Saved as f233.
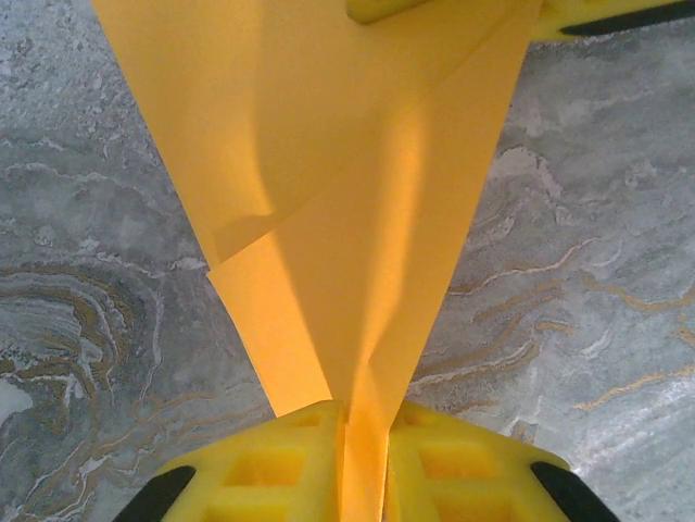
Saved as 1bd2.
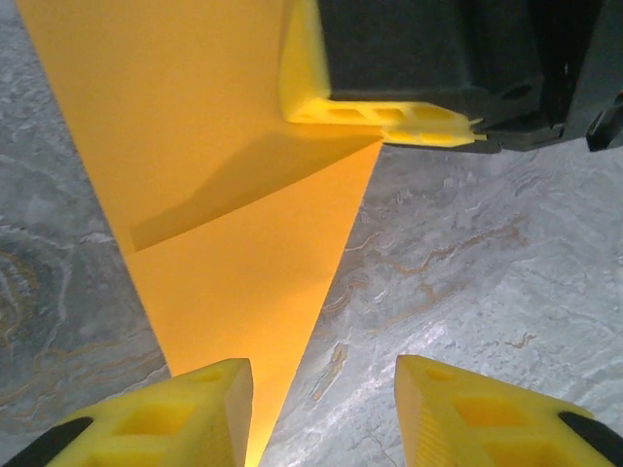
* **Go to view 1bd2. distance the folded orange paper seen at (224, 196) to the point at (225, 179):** 6 mm
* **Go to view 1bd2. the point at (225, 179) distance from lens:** 136 mm
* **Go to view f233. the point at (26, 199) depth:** 130 mm
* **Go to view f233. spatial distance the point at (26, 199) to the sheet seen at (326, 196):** 97 mm
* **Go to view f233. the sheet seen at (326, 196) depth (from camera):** 108 mm
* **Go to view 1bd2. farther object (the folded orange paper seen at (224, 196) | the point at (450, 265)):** the point at (450, 265)
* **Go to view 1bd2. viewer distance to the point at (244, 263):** 137 mm
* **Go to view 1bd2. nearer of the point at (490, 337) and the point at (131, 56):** the point at (131, 56)
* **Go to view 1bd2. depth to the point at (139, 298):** 135 mm
